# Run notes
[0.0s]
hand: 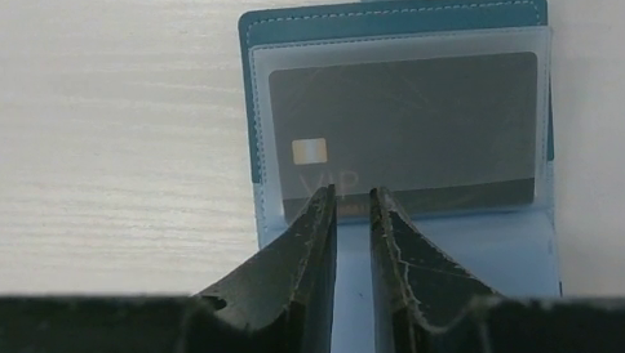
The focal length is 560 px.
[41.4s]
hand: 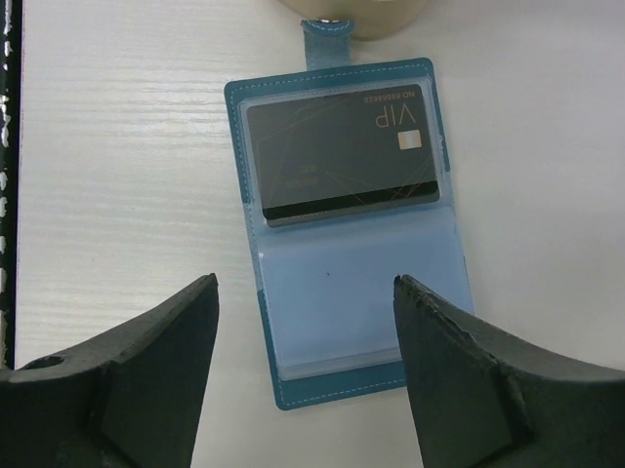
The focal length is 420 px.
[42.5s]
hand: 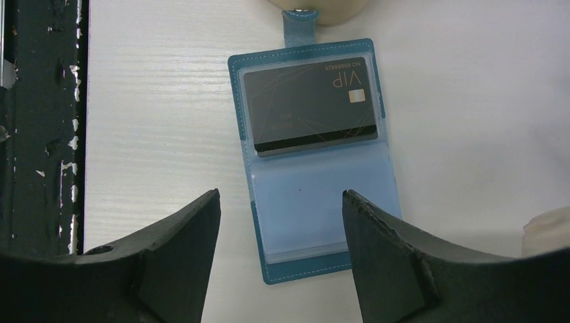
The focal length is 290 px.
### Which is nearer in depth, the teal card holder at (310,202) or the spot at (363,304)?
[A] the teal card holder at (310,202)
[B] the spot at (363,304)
B

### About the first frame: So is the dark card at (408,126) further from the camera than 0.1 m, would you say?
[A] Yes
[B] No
A

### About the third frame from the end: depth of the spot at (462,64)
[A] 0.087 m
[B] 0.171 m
B

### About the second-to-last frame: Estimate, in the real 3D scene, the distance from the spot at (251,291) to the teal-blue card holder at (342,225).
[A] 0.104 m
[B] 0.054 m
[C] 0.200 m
B

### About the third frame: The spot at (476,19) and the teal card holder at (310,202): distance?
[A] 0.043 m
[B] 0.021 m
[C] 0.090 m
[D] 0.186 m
D

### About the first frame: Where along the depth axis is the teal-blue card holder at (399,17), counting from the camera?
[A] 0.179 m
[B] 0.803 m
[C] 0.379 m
A

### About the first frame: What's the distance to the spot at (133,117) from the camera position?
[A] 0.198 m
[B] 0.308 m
A

